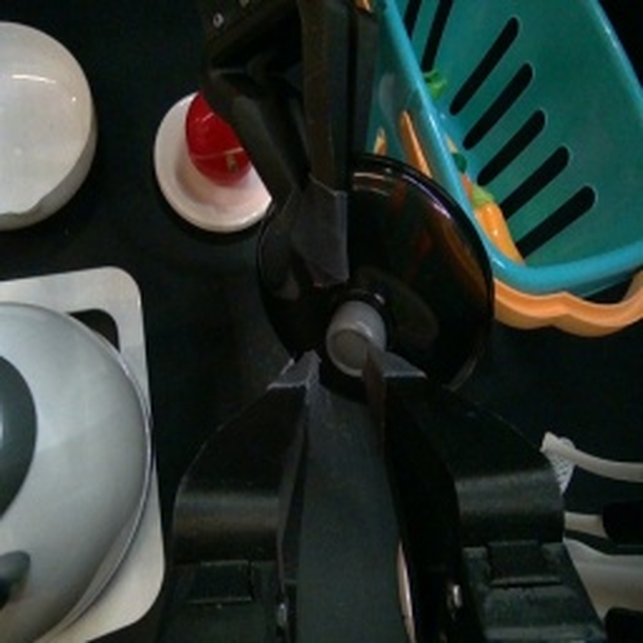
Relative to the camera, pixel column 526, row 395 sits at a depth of 33 cm.
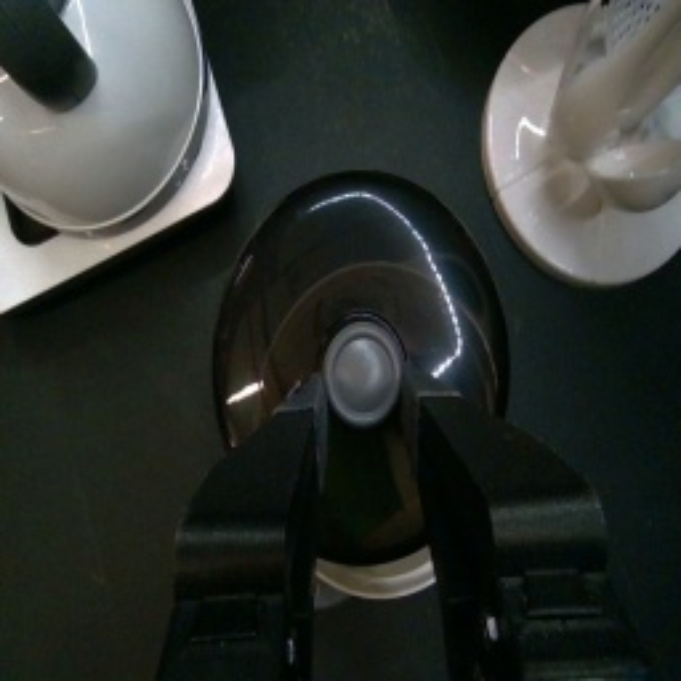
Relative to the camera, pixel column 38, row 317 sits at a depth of 24 cm.
